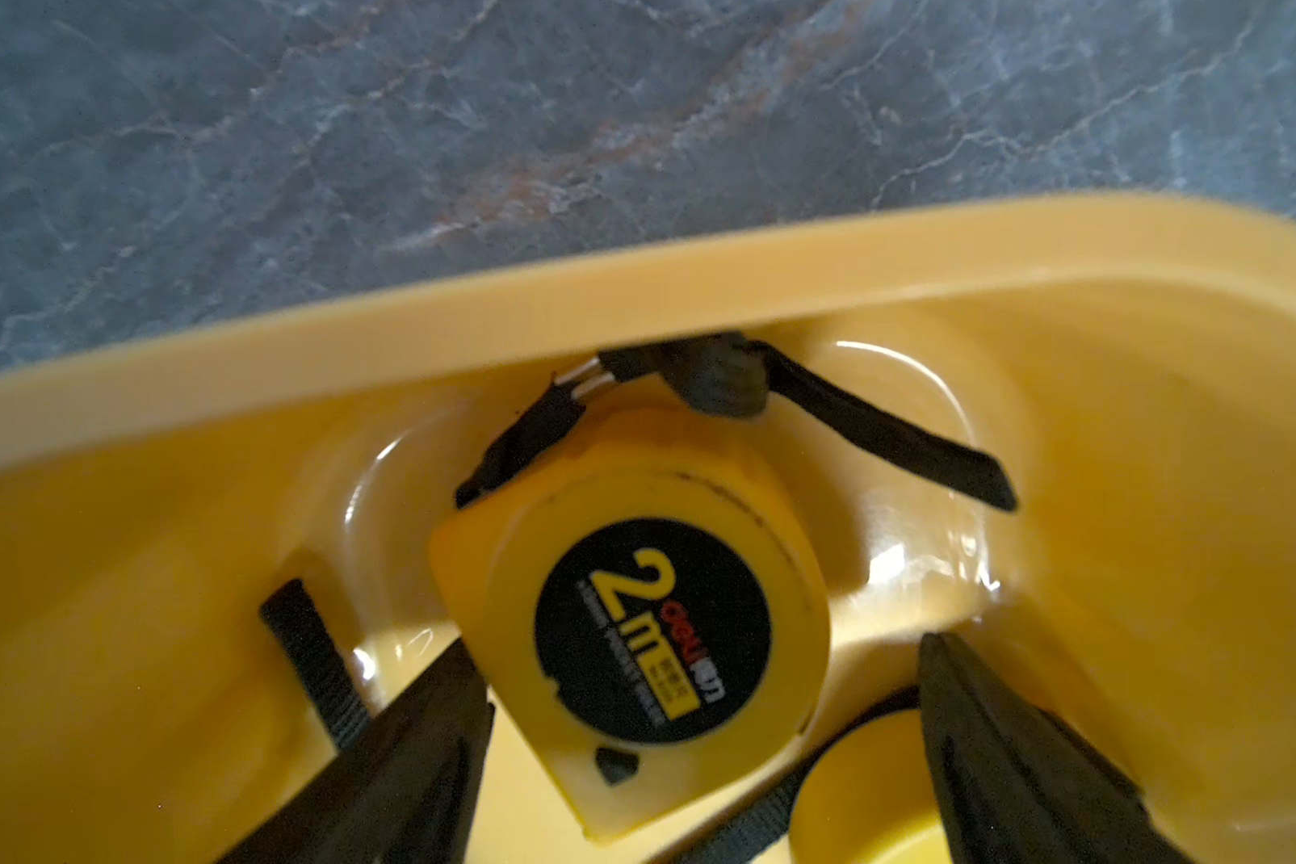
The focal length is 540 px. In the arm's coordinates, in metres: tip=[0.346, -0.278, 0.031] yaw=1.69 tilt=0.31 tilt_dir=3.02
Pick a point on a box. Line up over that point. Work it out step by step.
Box: at (501, 315)
Where the gripper would land: (698, 671)
Gap right in the image ≈ -0.017 m
Gap up in the image ≈ 0.063 m
Image right, in the arm's axes = (cos(yaw), sin(yaw)) = (cos(1.69), sin(1.69)) = (-0.119, 0.993)
Image up, in the arm's axes = (-sin(yaw), cos(yaw)) = (-0.993, -0.119)
Move = gap right * image right + gap up * image up = -0.017 * (-0.119, 0.993) + 0.063 * (-0.993, -0.119) = (-0.061, -0.024) m
Goal = tip + move = (0.346, -0.278) + (-0.061, -0.024) = (0.285, -0.302) m
Length of the move = sqrt((-0.061)^2 + (-0.024)^2) = 0.066 m
Lined up before moving (within 0.02 m)? 0.066 >= 0.02, so no
